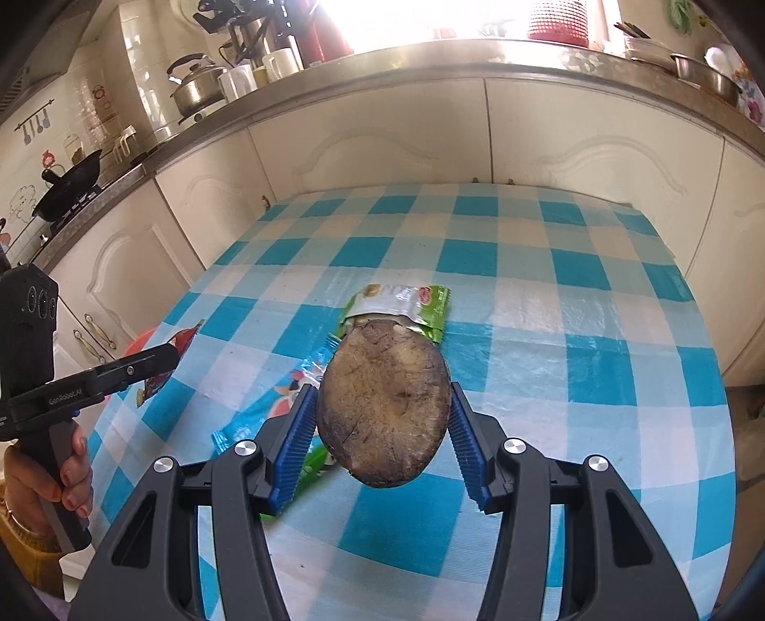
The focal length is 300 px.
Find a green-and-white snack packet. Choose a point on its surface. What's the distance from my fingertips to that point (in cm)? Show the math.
Where the fingertips would meet: at (386, 397), depth: about 12.9 cm
Green-and-white snack packet: at (418, 309), depth: about 20.6 cm
Ahead = object depth - fingertip depth = 20.6 - 12.9 = 7.7 cm
Right of the fingertips: about 2.3 cm
Down from the fingertips: about -4.2 cm
Total distance = sqrt(ahead^2 + right^2 + down^2) = sqrt(7.7^2 + 2.3^2 + (-4.2)^2) = 9.1 cm
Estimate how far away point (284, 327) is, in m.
0.246
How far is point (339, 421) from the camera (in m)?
0.102
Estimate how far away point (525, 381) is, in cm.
17.0
